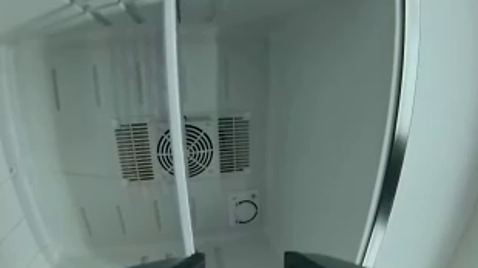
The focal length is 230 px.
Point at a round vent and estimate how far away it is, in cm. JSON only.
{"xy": [199, 142], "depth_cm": 33.1}
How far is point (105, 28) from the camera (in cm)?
25.3
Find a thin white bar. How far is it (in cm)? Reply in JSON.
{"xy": [171, 53], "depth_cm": 14.9}
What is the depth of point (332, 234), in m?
0.231
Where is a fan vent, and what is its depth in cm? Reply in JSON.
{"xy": [233, 128], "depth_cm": 34.7}
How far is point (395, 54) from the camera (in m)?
0.147
